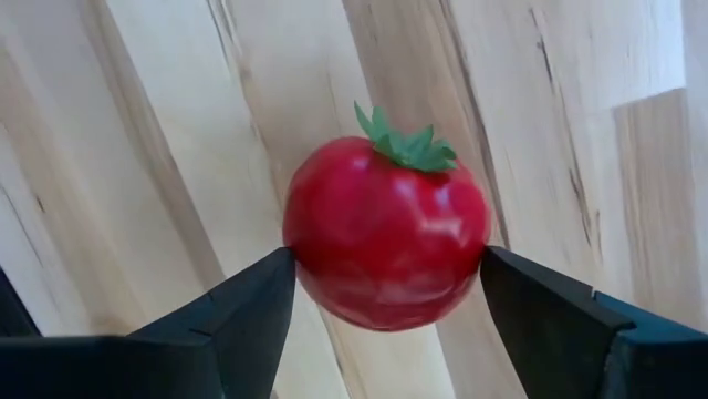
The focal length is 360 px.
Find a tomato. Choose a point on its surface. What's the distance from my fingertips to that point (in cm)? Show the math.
Where the fingertips would meet: at (394, 262), depth ≈ 10.9 cm
Tomato: at (387, 221), depth ≈ 9.6 cm
Forward = object depth − fingertip depth = 9.6 − 10.9 = -1.3 cm
Right of the fingertips ≈ -0.3 cm
Down from the fingertips ≈ -1.3 cm
Total distance = √(forward² + right² + down²) = √((-1.3)² + (-0.3)² + (-1.3)²) = 1.9 cm
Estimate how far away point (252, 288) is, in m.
0.07
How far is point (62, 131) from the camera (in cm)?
14.6
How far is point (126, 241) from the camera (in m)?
0.16
